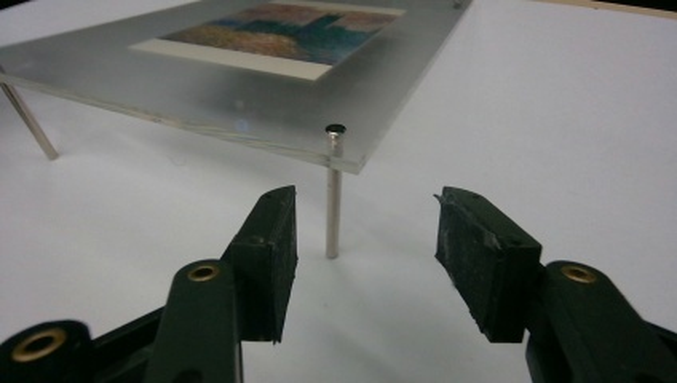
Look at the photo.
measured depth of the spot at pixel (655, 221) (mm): 177
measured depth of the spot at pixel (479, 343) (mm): 142
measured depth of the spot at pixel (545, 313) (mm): 65
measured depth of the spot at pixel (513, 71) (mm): 277
